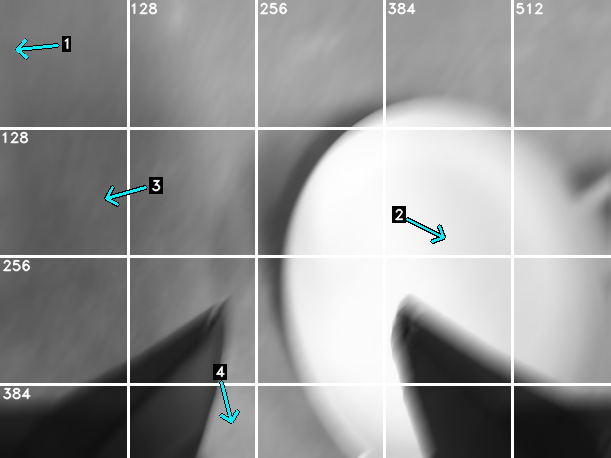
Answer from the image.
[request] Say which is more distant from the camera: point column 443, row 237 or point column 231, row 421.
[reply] Point column 443, row 237.
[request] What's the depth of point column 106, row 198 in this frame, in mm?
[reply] Roughly 211 mm.
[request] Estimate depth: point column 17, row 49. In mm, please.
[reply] Roughly 216 mm.
